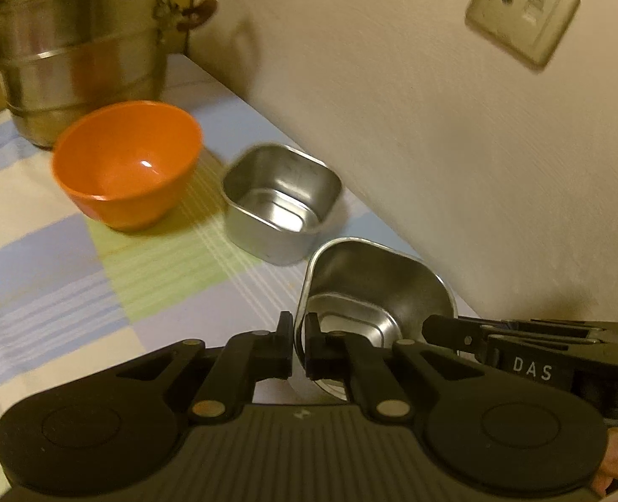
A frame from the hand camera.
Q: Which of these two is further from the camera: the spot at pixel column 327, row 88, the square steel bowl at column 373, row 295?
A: The spot at pixel column 327, row 88.
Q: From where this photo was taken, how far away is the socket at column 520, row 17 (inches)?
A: 6.3 in.
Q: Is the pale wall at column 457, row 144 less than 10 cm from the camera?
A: No.
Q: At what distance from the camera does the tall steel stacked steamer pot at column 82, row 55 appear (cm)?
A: 22.0 cm.
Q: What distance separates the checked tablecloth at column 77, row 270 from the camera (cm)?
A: 23.5 cm.
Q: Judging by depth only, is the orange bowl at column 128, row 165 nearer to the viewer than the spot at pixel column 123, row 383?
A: No.
